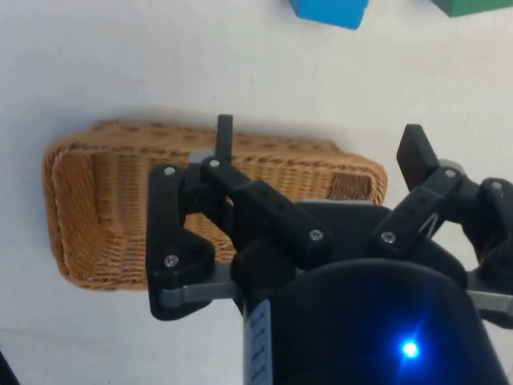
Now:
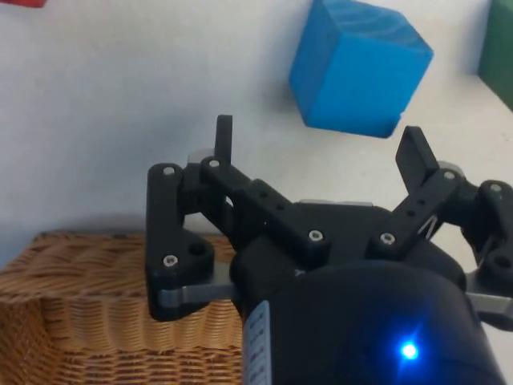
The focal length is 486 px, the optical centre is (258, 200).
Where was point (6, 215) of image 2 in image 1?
[72, 105]
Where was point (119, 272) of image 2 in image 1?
[159, 141]
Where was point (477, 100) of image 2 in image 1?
[427, 16]
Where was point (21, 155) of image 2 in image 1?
[88, 52]
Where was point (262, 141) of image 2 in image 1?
[266, 47]
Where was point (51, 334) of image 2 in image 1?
[99, 215]
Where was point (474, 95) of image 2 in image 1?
[424, 12]
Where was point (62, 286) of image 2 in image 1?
[121, 144]
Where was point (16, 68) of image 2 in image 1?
out of view
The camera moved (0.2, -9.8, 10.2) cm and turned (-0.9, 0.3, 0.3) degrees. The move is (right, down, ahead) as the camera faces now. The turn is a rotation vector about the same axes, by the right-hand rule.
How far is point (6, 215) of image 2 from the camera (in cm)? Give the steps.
Match in image 1: (72, 105)
Lens distortion: small
Without the rotation = (72, 105) rotated by (0.9, -0.3, -0.3) degrees = (68, 98)
Disparity in y = 98 − 215 = -117 px
Pixels from centre = 98 − 200 = -102 px
Depth = (focal length × move down − pixels from centre × move ahead) / disparity = (486 × (-9.8) − (-102) × 10.2) / (-117) = (-4762.8 − (-1040.4)) / (-117) = -3722.4 / (-117) = 31.8 cm
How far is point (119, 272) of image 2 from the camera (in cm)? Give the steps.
Match in image 1: (159, 141)
Lens distortion: small
Without the rotation = (159, 141) rotated by (0.9, -0.3, -0.3) degrees = (156, 134)
Disparity in y = 134 − 272 = -138 px
Pixels from centre = 134 − 200 = -66 px
Depth = (focal length × move down − pixels from centre × move ahead) / disparity = (486 × (-9.8) − (-66) × 10.2) / (-138) = (-4762.8 − (-673.2)) / (-138) = -4089.6 / (-138) = 29.6 cm
